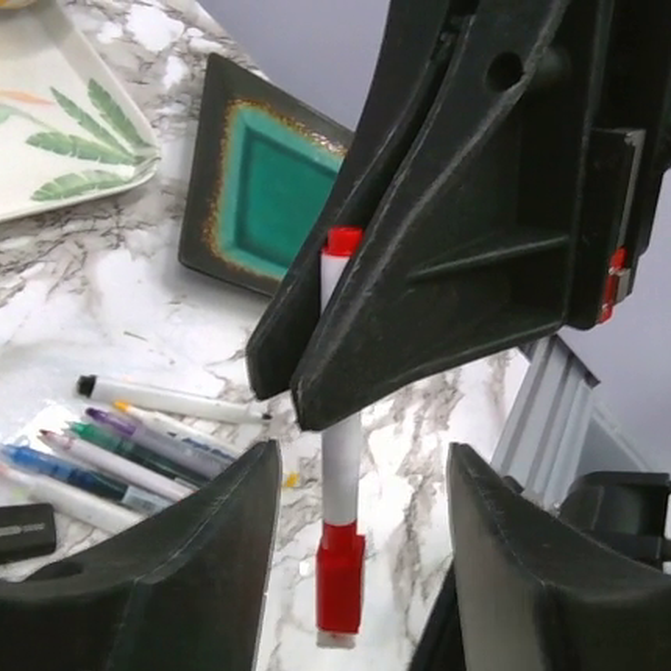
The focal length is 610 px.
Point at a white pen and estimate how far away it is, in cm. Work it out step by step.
Position in the image: (100, 389)
Opposite edges: (76, 384), (270, 418)
Size in the image = sqrt((270 - 76)^2 + (418 - 384)^2) = 197 px
Physical size ≈ 11.1 cm
Depth = focal length * physical size / size in the image = 610 * 11.1 / 197 = 34.4 cm
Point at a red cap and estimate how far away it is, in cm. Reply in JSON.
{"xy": [344, 237], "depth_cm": 12.5}
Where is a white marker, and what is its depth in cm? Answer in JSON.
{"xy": [69, 500], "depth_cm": 28.6}
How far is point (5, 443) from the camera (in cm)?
28.7
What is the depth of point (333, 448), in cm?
14.0
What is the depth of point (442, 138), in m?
0.125
